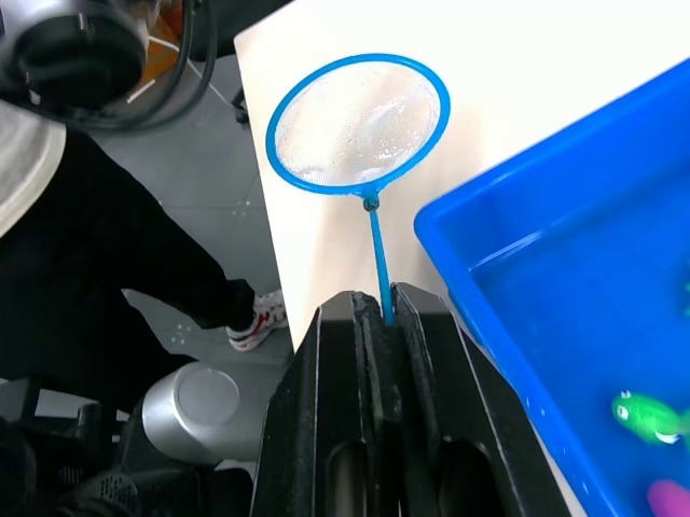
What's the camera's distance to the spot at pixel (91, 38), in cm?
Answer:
19.5cm
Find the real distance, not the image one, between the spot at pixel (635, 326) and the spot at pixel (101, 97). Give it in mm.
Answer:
295mm
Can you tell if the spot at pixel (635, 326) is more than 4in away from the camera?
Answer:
Yes
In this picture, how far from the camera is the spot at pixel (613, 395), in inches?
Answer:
7.7in
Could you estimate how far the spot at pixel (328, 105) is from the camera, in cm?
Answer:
18.1cm
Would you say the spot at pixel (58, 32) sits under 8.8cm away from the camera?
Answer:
No
